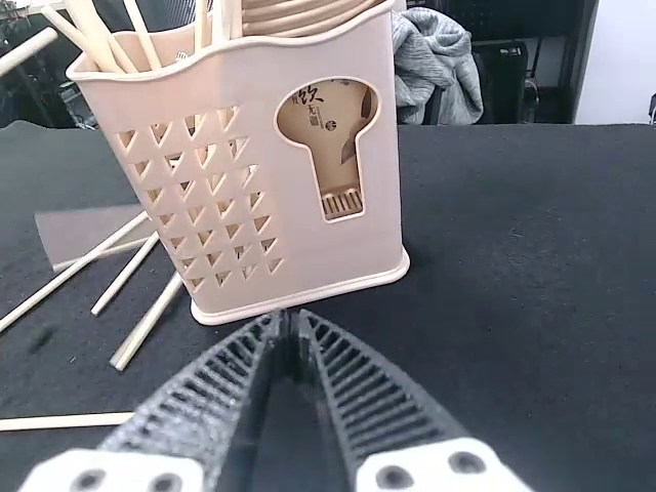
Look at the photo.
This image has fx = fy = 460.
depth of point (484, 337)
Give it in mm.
246 mm
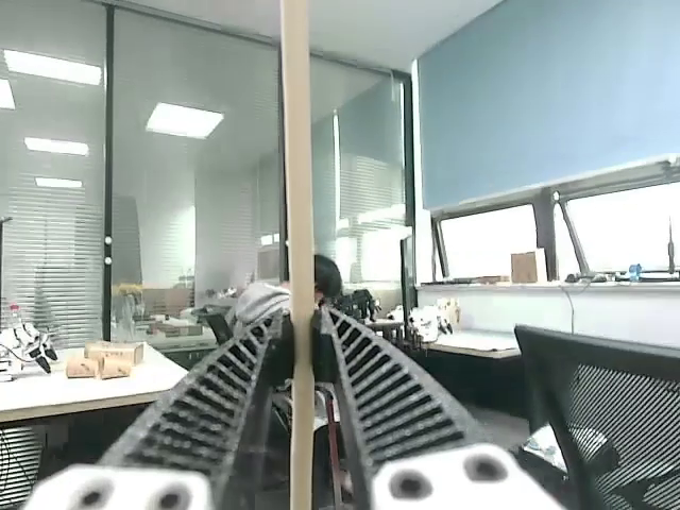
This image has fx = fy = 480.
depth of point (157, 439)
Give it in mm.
85 mm
